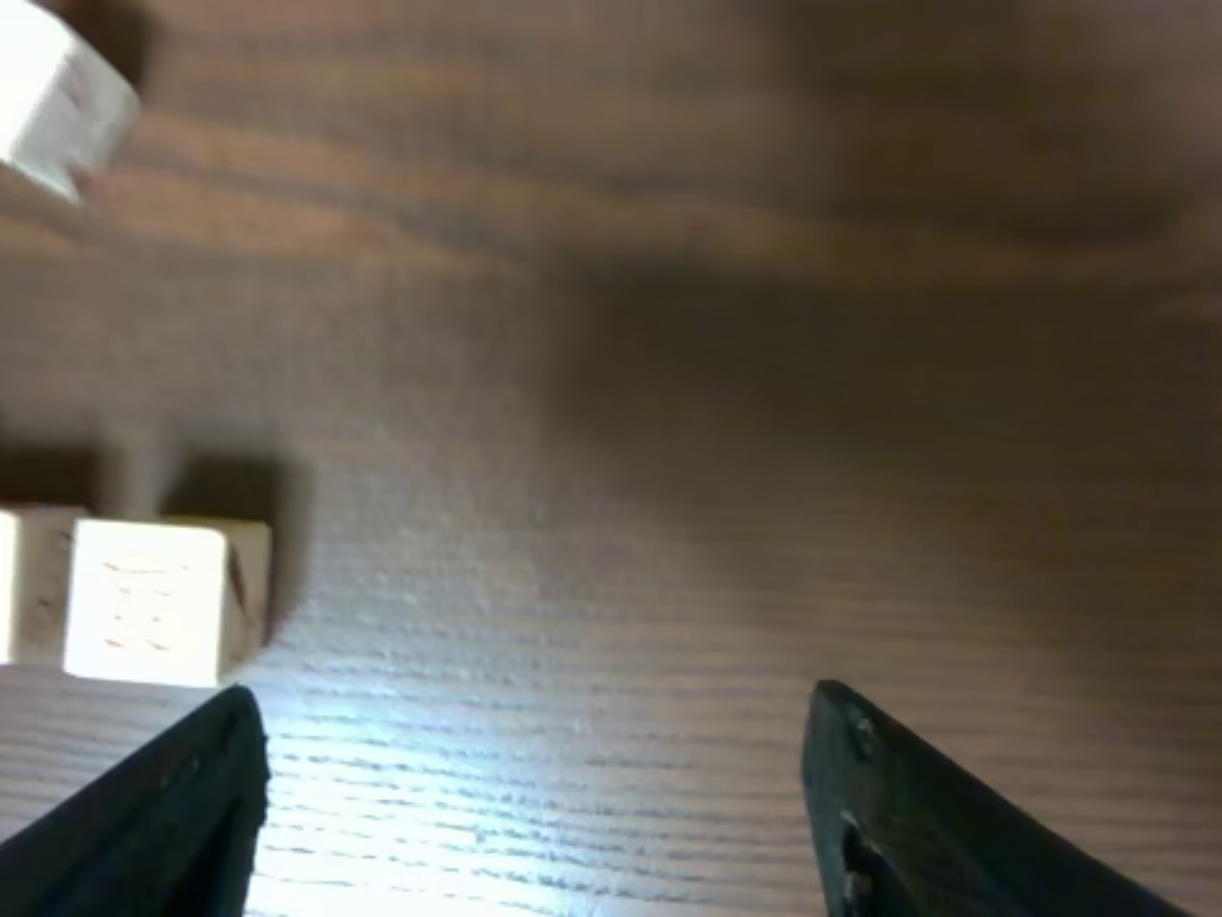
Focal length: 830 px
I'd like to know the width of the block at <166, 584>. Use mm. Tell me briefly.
The block at <166, 584> is roughly 37mm across.
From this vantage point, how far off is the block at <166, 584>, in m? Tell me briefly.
Measured from the camera, the block at <166, 584> is 0.159m away.
